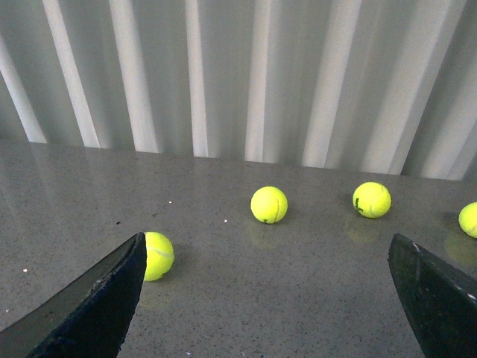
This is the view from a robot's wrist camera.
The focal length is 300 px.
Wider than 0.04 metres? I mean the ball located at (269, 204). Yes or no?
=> yes
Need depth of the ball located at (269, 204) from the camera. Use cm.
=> 52.6
